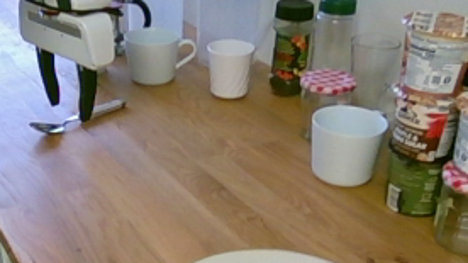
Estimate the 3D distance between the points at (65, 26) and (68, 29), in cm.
0.9
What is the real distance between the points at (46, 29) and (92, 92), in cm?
11.5
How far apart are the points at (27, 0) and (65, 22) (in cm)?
9.5
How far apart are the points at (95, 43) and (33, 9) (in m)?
0.15
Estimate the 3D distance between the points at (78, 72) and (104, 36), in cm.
8.1
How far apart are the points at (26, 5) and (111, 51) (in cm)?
17.8
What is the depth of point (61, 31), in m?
0.95
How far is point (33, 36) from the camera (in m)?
1.02
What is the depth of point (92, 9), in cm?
89.2
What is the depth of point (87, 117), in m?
1.01
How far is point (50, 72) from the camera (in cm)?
103.6
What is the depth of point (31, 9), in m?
0.99
